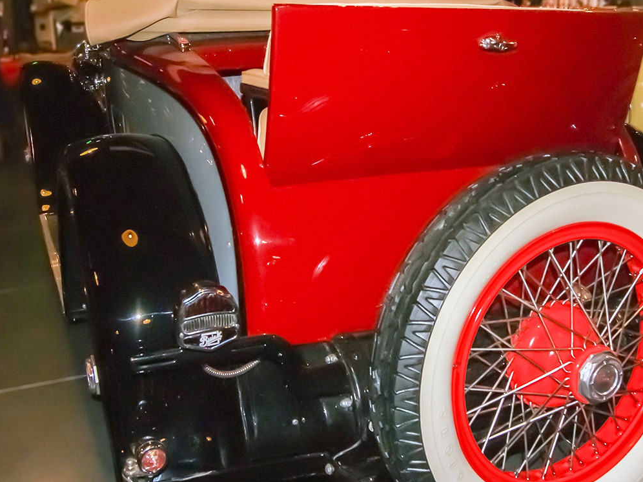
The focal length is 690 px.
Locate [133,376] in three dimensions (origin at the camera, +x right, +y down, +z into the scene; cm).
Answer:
(-42, 30, 155)

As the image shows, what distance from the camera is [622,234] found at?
1.49 m

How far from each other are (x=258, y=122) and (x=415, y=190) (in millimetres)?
501

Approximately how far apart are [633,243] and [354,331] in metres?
0.69

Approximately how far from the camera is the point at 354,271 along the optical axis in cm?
174

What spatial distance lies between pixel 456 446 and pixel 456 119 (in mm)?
742

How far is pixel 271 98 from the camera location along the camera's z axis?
1.46 meters

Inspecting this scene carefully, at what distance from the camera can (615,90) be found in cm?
177

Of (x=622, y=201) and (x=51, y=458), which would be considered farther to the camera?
(x=51, y=458)

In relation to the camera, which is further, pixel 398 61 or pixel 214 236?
pixel 214 236

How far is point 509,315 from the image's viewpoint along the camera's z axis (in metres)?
2.04

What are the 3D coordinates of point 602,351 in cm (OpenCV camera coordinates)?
(60, 24, 148)

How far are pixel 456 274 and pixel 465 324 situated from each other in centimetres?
11

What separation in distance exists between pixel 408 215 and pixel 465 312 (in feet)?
1.57

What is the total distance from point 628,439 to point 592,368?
0.35 metres

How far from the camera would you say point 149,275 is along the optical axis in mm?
1618

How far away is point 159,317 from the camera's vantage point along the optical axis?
1.58 meters

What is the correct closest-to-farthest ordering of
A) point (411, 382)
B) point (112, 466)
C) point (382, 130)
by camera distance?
point (411, 382) < point (382, 130) < point (112, 466)

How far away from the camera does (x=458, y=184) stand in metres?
1.84

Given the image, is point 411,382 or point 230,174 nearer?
point 411,382

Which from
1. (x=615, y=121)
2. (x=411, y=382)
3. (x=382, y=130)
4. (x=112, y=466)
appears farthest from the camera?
(x=112, y=466)

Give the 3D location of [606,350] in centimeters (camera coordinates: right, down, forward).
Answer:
(62, 24, 151)

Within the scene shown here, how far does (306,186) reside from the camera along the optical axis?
165 cm
